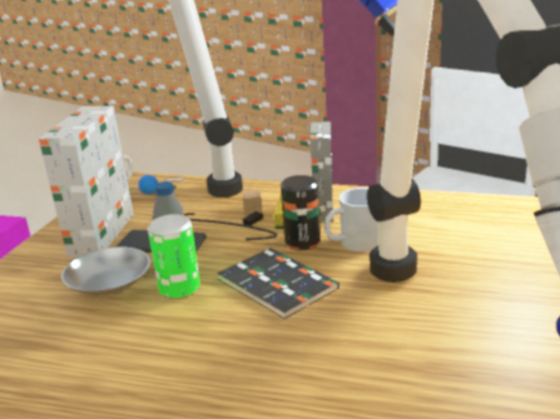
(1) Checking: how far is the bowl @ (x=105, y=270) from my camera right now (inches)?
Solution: About 47.0 inches from the camera.
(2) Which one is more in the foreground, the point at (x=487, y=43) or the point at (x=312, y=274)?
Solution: The point at (x=312, y=274) is nearer the lens.
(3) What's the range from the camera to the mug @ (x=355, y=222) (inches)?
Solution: Around 46.2 inches.
